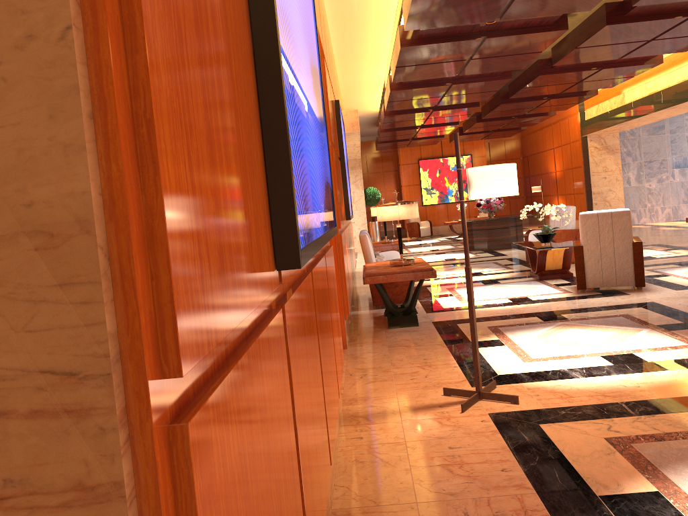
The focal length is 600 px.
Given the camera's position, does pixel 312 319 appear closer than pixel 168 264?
No

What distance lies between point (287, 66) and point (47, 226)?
1.06m

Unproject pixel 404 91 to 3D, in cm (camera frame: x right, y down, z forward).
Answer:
(108, -257, 1069)

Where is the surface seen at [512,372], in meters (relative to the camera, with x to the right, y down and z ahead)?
(1.19, 0.98, 4.20)

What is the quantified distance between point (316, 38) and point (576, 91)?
35.6ft

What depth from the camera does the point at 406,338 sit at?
18.4ft

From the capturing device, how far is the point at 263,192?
4.23ft

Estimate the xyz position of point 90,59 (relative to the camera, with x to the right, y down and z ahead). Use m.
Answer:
(-0.25, -0.17, 0.59)

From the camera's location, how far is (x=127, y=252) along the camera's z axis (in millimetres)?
594

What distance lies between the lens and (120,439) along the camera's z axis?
0.58 m

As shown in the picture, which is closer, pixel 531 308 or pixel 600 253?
pixel 531 308

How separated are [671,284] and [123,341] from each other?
768 centimetres

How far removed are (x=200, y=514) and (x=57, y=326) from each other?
0.26 m

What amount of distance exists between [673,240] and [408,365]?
9587 mm

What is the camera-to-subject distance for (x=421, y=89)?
10.7 meters

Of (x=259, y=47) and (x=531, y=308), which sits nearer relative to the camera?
(x=259, y=47)

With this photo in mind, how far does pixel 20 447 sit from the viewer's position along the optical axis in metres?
0.58

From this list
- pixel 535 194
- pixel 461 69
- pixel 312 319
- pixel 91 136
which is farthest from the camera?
pixel 535 194

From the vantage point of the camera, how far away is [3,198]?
0.57 metres

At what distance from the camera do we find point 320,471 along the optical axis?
185 centimetres

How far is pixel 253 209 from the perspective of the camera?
115cm

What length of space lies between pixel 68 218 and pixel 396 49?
27.4ft

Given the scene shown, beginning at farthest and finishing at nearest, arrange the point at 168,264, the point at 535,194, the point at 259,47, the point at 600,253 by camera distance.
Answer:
the point at 535,194 → the point at 600,253 → the point at 259,47 → the point at 168,264
